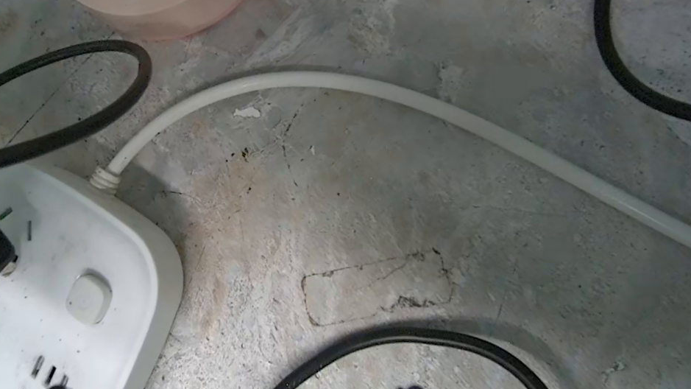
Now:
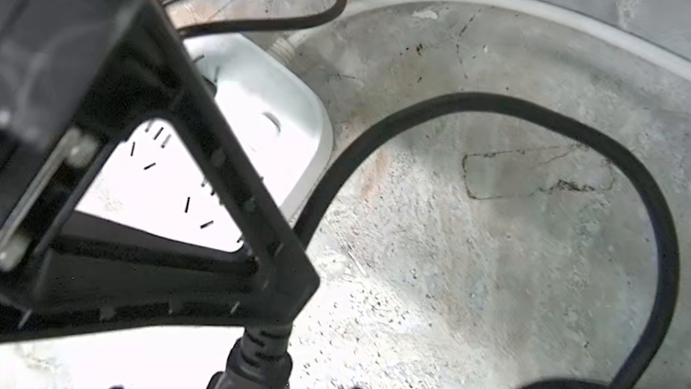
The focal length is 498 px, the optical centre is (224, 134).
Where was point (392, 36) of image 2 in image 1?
[215, 141]
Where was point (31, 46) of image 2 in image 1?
moved
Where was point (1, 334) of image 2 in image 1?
moved
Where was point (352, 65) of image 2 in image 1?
[178, 178]
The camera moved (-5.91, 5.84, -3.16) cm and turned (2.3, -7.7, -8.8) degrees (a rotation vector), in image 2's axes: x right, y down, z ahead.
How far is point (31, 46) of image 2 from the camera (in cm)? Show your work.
Match in image 1: it moved, so can't triangulate
Estimated depth ≈ 5.0 cm
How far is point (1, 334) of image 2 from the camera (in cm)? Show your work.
Match in image 1: it moved, so can't triangulate
Estimated depth ≈ 8.2 cm
